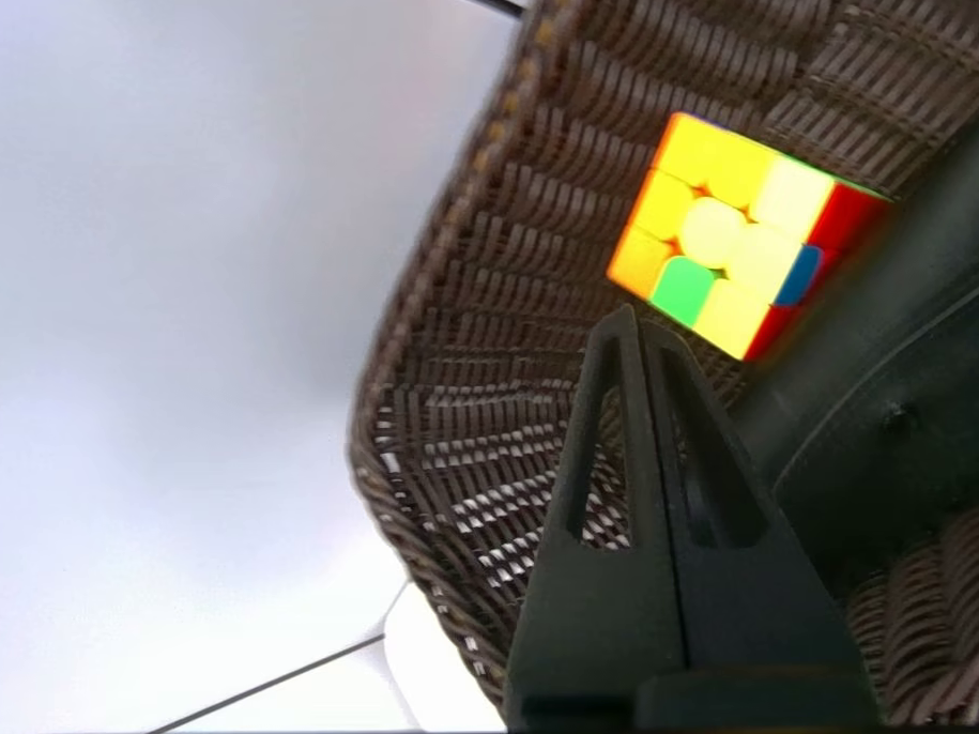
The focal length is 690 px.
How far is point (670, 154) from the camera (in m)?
0.201
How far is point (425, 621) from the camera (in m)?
0.432
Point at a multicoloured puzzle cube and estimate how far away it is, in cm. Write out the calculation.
Position in the image: (744, 225)
Endpoints: (700, 335), (782, 154)
Size in pixels = √((782 − 700)² + (335 − 154)²) = 199 px
True size ≈ 5.4 cm
Depth = focal length × true size ÷ size in pixels = 690 × 5.4 ÷ 199 = 18.7 cm
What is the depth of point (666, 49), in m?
0.209
